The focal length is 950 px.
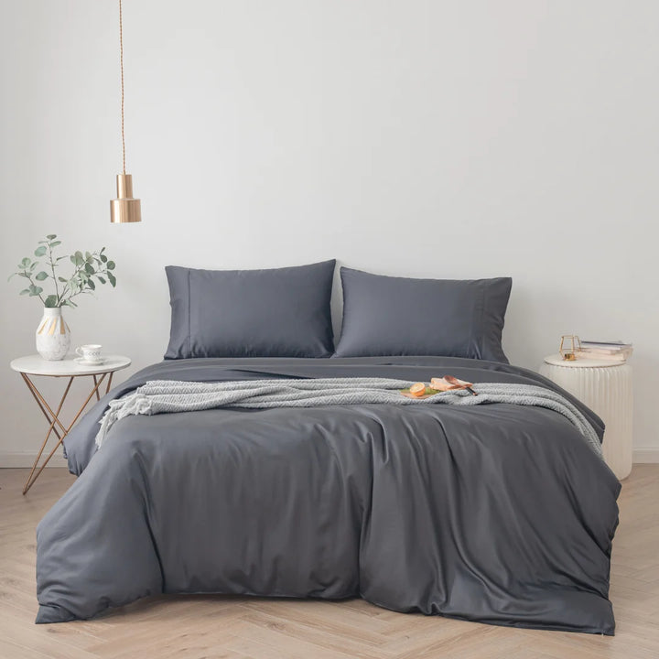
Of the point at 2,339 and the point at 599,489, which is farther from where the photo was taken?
the point at 2,339

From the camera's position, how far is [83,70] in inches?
195

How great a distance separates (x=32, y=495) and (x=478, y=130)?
2.90m

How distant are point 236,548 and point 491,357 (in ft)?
6.39

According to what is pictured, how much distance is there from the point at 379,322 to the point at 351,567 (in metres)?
1.77

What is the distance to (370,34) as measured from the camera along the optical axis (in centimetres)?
495

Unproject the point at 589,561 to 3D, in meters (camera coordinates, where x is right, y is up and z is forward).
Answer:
(0.84, -0.75, 3.07)

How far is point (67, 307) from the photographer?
16.7 feet

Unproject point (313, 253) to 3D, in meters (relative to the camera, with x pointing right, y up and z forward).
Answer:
(-0.09, 0.41, 5.10)

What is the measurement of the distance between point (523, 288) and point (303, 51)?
5.59 feet

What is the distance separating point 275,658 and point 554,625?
870 mm

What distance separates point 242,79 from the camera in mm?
4996

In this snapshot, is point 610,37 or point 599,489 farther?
point 610,37

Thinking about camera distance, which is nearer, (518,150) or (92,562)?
(92,562)

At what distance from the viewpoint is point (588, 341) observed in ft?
16.2

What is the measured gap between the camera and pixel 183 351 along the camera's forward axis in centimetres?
472

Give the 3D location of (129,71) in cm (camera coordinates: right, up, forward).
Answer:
(-105, 135, 498)

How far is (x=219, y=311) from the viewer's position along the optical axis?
15.5 feet

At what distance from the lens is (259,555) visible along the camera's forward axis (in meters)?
3.07

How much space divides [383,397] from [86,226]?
90.2 inches

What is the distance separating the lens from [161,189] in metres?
5.06
